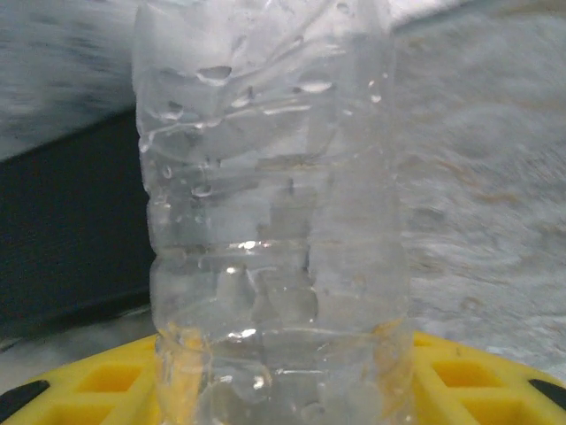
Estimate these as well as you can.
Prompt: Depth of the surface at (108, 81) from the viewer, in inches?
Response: About 15 in.

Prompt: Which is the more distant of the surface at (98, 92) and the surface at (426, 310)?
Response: The surface at (98, 92) sits farther back.

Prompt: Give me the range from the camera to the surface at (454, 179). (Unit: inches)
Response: Approximately 12 in.

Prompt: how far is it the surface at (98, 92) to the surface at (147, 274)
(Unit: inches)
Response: About 9 in.

